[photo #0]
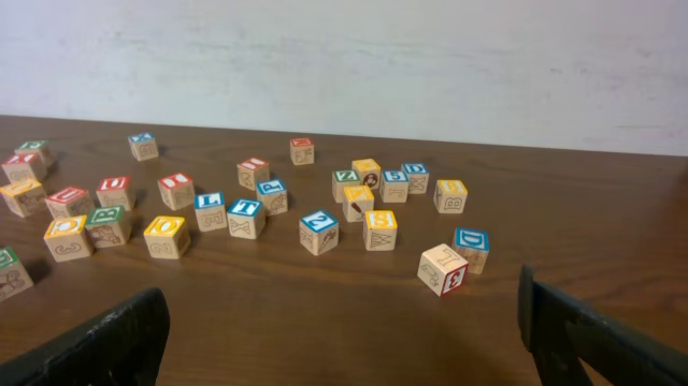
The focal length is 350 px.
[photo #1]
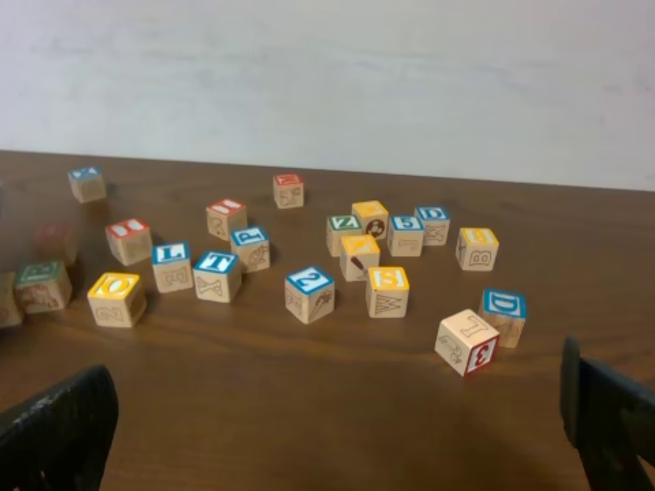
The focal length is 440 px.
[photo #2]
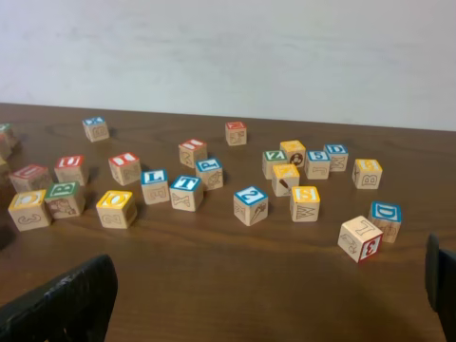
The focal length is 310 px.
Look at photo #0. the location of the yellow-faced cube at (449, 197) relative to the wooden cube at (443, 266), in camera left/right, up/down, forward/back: 0.039 m right, 0.058 m up and 0.106 m forward
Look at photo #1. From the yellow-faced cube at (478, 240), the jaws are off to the left as seen in the photo.
